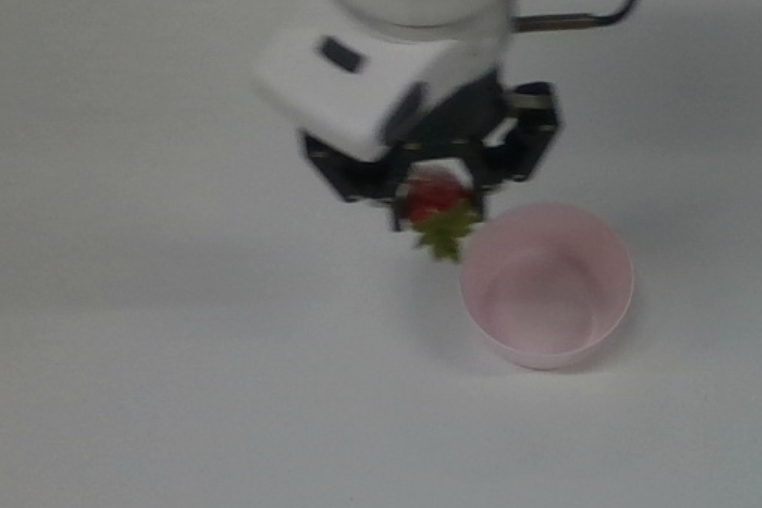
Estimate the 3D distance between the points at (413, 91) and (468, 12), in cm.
4.2
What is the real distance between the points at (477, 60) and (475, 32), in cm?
2.1
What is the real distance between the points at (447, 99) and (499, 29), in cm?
4.9
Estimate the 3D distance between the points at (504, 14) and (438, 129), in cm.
8.0
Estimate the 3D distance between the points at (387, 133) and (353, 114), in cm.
2.1
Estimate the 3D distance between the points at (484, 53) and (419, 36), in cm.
3.9
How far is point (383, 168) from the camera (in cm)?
72.3
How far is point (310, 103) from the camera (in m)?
0.574
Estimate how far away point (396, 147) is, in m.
0.697
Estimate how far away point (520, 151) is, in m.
0.733
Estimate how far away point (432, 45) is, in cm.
57.3
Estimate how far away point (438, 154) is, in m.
0.717
